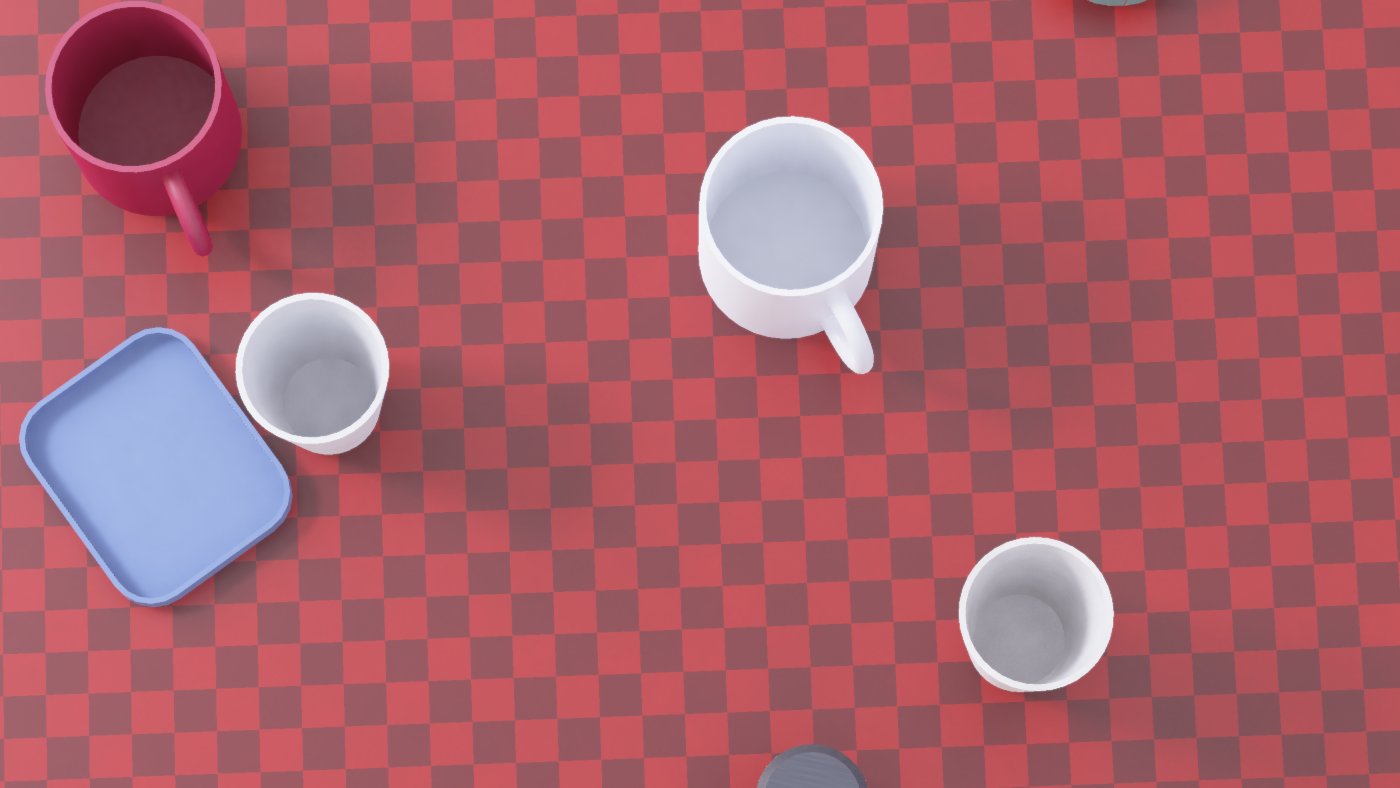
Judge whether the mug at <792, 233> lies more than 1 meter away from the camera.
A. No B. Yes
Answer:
B
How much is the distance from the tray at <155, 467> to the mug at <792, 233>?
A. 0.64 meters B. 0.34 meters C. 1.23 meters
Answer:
B
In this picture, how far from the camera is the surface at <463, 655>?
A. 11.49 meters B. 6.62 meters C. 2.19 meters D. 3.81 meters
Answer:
C
